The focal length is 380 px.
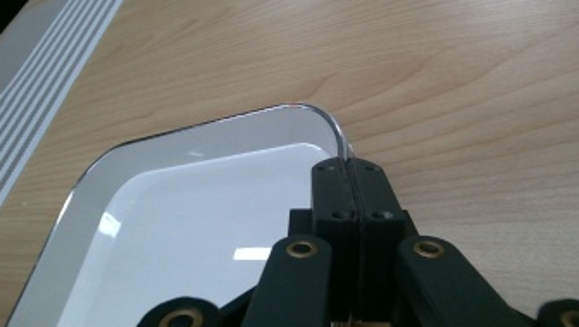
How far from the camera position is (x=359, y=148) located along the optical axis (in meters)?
0.16

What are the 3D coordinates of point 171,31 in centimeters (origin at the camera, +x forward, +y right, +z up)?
(32.0, -9.8, 11.0)

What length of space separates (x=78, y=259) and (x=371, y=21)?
195 millimetres

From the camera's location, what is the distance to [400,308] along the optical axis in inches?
2.82

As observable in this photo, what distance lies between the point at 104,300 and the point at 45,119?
0.791 feet

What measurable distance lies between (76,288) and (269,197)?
4.14 inches

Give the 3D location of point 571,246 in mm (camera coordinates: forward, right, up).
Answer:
(107, 85, -25)

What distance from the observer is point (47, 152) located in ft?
1.02

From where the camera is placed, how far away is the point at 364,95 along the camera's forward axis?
179 millimetres

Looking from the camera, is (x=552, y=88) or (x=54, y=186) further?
(x=54, y=186)

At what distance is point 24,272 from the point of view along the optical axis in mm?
240

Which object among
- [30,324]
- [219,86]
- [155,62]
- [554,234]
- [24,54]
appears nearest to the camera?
[554,234]

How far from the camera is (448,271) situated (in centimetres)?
6.2

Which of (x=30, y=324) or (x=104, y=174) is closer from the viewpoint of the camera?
(x=30, y=324)

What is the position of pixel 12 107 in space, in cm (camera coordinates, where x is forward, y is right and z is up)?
(40.7, -28.7, 5.8)

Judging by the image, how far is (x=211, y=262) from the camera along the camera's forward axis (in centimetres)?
16.2

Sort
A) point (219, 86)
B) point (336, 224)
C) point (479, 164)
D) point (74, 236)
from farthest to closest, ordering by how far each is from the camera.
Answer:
point (219, 86)
point (74, 236)
point (479, 164)
point (336, 224)

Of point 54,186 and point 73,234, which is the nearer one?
point 73,234

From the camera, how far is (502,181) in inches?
4.99

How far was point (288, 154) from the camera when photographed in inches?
6.74

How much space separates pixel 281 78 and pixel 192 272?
11.5 centimetres

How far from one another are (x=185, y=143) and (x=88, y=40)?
29.1 cm
